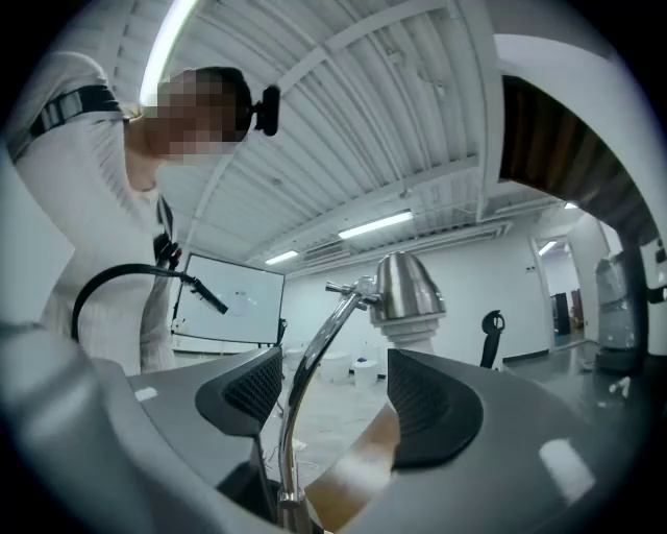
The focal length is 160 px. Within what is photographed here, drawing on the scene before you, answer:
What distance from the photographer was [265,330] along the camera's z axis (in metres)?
1.626

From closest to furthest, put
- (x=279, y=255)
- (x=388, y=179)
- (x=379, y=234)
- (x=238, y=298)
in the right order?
(x=238, y=298) → (x=388, y=179) → (x=379, y=234) → (x=279, y=255)

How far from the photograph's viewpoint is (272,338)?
1.643m

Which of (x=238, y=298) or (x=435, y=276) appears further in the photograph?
(x=435, y=276)

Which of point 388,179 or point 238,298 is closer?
point 238,298

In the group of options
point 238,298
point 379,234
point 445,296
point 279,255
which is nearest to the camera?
point 238,298

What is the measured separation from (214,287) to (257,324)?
621 millimetres

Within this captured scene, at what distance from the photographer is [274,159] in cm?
158.5

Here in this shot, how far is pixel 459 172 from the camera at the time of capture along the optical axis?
51.71 inches

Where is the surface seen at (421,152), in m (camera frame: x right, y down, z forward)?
(0.968, -1.289, 1.375)

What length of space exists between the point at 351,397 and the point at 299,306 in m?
2.586

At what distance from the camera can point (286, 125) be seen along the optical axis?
48.32 inches

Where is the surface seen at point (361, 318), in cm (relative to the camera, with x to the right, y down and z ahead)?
(53.6, 98.2, 301.8)

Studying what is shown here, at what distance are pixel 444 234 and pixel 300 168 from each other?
8.013 ft

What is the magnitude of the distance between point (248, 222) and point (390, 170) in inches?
99.94

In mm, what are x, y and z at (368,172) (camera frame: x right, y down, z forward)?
(424, -1191, 1741)

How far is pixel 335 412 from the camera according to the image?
1.513 meters

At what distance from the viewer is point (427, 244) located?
2.493 metres

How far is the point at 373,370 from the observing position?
2341 millimetres

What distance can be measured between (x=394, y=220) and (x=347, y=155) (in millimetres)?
1024

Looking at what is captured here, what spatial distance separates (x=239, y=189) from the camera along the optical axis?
196.9 centimetres

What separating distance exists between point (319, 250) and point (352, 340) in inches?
77.90

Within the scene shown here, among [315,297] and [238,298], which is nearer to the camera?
[238,298]
